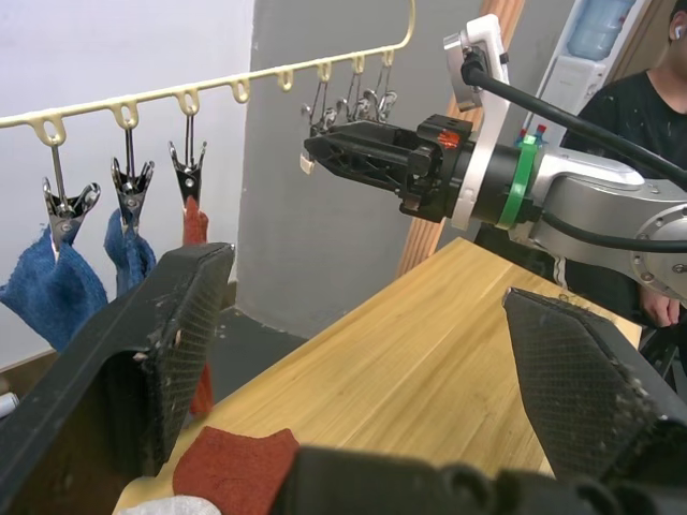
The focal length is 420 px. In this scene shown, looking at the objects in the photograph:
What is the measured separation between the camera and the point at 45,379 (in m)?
0.06

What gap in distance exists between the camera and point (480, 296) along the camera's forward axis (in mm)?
535

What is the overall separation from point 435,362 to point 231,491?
0.750ft

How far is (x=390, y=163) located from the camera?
0.781ft

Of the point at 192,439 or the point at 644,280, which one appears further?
the point at 192,439

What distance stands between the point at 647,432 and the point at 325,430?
33.4 cm

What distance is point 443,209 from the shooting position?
0.24 meters

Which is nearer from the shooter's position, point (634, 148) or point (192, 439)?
point (634, 148)

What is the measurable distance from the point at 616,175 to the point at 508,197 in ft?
0.18

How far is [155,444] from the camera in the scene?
0.07 m

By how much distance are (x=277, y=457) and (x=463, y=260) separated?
1.295ft

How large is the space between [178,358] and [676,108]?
3.644 feet

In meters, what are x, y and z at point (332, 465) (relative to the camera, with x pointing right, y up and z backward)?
(-0.001, -0.023, -0.046)

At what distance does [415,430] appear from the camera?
1.197 feet

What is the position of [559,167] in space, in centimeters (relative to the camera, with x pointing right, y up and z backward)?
(11.7, 4.8, -22.4)

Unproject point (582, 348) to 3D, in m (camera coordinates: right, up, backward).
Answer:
(0.043, -0.016, -0.075)

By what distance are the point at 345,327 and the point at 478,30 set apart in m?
0.34

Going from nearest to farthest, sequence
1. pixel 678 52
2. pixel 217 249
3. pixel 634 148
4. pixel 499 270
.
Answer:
pixel 217 249, pixel 634 148, pixel 499 270, pixel 678 52

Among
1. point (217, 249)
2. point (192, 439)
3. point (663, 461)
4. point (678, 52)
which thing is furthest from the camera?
point (678, 52)

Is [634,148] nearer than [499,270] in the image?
Yes

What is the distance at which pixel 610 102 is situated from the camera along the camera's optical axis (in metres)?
0.89

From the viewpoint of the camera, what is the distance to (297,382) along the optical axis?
40.8 cm

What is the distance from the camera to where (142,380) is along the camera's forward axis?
6.3 cm
